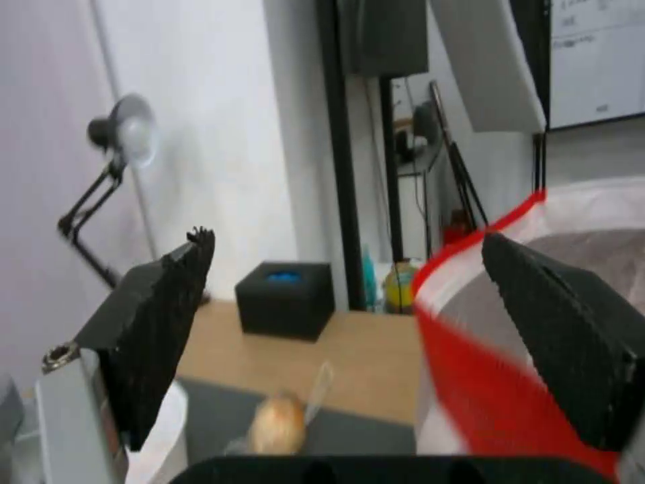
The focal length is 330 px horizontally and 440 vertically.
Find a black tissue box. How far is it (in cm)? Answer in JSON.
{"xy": [285, 298], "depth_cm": 70.0}
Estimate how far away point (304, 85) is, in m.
0.840
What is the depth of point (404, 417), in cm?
50.3
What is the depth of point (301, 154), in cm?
84.0
